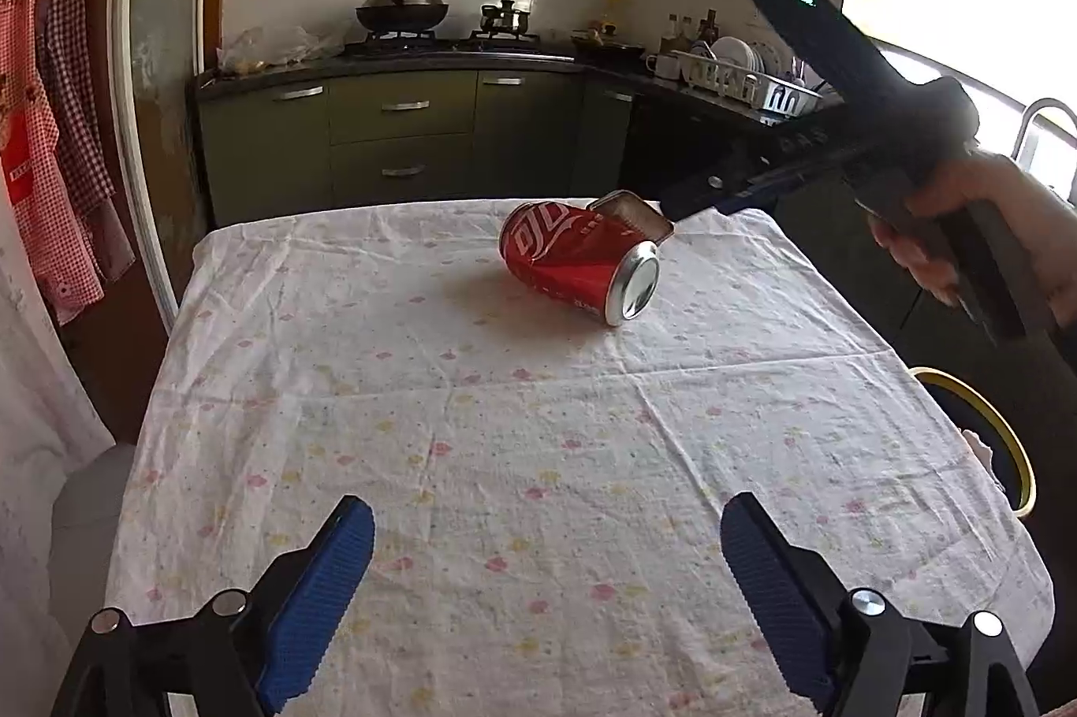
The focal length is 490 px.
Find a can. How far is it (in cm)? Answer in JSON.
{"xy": [586, 260], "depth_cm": 32.7}
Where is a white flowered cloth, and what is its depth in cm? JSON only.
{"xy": [547, 686], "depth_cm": 16.2}
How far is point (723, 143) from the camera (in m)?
1.05
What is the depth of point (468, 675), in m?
0.16
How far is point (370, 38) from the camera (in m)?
1.29
